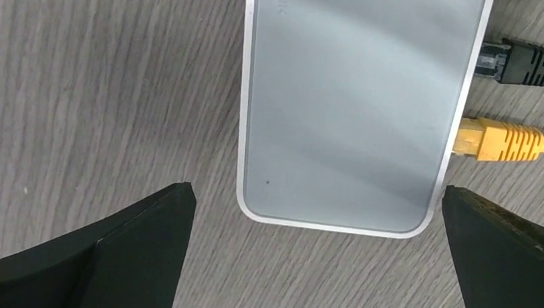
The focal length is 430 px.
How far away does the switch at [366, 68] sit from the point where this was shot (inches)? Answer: 4.9 in.
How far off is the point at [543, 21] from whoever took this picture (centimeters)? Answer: 13.2 cm.
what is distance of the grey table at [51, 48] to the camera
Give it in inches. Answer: 6.3 in.
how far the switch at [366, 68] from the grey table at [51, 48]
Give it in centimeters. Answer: 11.2 cm.
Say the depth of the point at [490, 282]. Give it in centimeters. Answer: 10.2 cm.
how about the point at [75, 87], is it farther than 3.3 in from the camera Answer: Yes.
